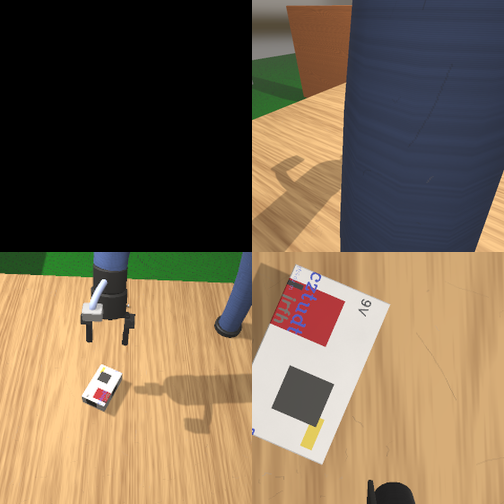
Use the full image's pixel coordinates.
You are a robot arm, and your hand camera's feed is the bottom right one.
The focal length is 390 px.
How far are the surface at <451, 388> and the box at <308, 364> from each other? roughly 11.7cm
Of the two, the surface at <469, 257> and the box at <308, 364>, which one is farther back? the surface at <469, 257>
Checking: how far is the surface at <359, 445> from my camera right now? roughly 29.9cm
